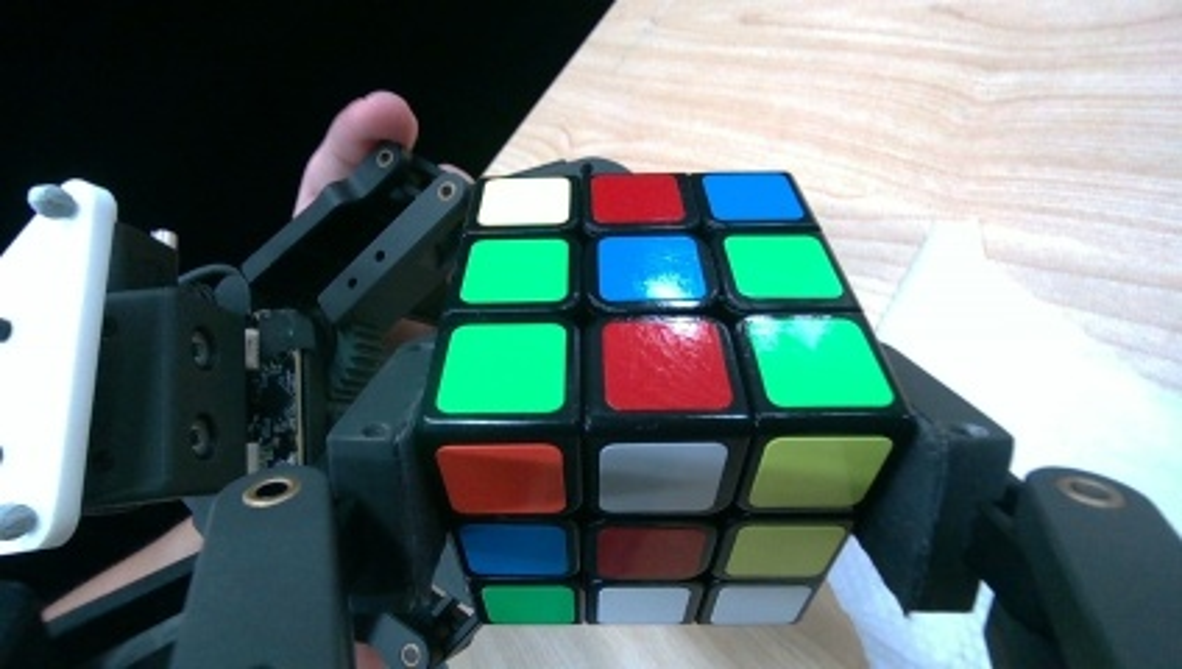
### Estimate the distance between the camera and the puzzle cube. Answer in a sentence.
The puzzle cube sits about 2.8 in away.

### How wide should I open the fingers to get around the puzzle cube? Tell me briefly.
Around 2.2 in across.

